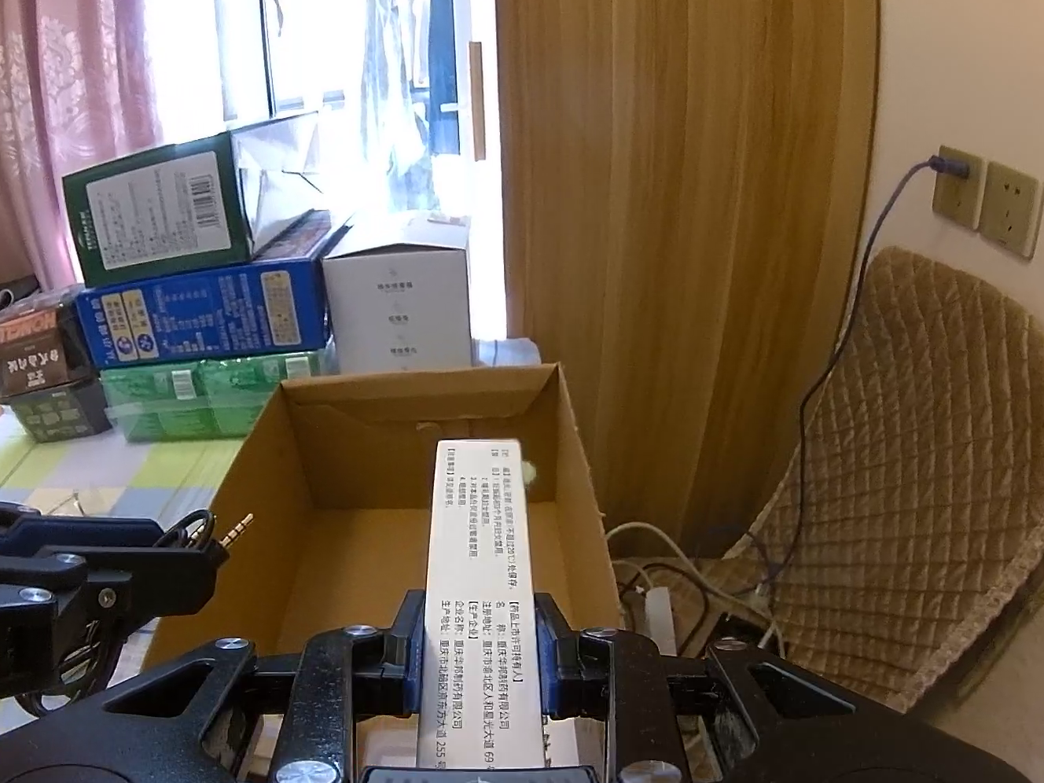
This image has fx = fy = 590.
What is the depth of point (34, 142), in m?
1.12
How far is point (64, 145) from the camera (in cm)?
116.7
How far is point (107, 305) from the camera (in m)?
0.50
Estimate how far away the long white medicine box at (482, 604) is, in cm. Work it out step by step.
Actual size ~ 2.3 cm
Endpoints: (426, 604), (534, 604)
Size in the image = 534 - 426 = 108 px
Distance from the camera = focal length * actual size / size in the image = 590 * 2.3 / 108 = 12.6 cm
